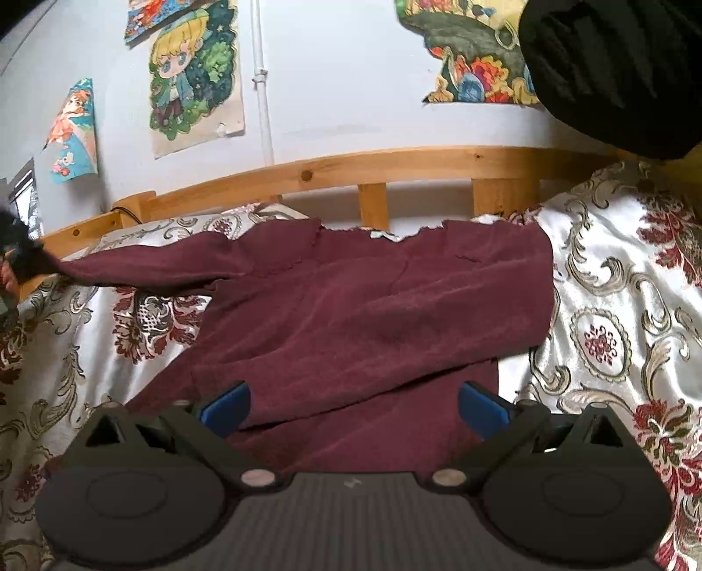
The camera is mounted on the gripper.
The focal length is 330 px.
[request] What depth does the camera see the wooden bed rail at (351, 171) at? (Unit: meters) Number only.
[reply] 0.51
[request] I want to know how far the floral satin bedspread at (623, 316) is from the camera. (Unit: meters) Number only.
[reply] 0.24
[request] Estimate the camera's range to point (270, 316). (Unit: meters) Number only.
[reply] 0.38
